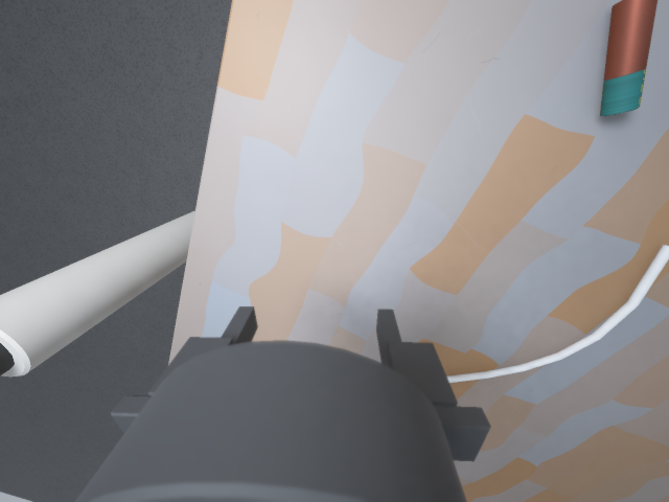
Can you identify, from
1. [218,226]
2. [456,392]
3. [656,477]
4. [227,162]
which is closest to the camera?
[227,162]

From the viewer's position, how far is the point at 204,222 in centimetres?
19.3

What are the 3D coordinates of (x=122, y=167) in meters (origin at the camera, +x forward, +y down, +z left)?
(0.887, -0.307, 0.781)

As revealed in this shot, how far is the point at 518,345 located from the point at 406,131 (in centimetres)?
20.9

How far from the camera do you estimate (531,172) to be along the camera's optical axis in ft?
0.509

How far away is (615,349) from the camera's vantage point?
206 millimetres

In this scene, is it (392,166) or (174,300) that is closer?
(392,166)

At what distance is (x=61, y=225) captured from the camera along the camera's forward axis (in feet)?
3.348

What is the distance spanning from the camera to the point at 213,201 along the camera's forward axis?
0.606ft

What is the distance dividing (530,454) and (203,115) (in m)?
1.071

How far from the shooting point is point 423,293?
20.1 centimetres

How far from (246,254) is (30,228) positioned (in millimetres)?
1503

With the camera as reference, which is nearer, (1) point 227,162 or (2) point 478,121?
(2) point 478,121

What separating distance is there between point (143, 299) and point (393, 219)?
1392mm

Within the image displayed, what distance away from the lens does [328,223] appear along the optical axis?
0.183 meters

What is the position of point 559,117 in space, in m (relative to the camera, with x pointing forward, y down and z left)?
(0.142, -0.079, -0.133)

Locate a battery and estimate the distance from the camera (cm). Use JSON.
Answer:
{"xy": [627, 55], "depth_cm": 11.8}

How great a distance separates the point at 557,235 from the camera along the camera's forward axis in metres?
0.170
